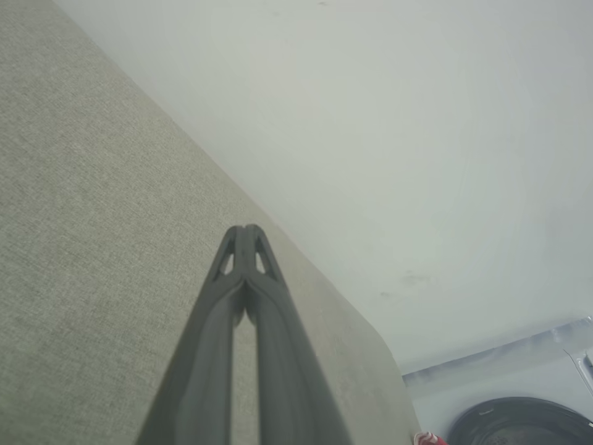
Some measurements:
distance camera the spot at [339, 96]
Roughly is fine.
Depth: 57cm.
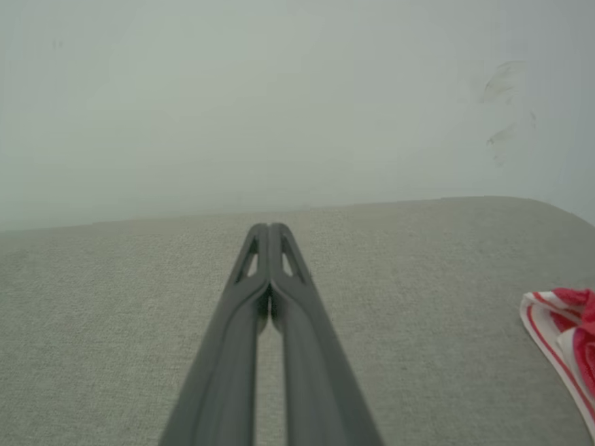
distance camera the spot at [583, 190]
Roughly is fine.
Depth: 67cm.
